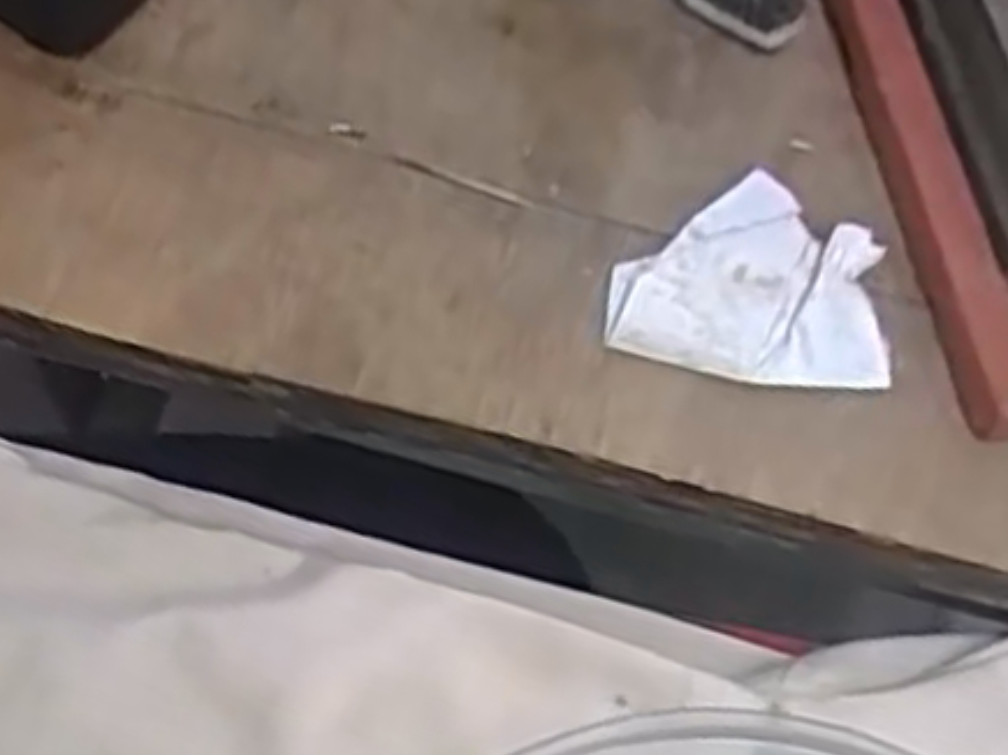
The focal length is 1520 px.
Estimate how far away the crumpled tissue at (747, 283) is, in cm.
29.6
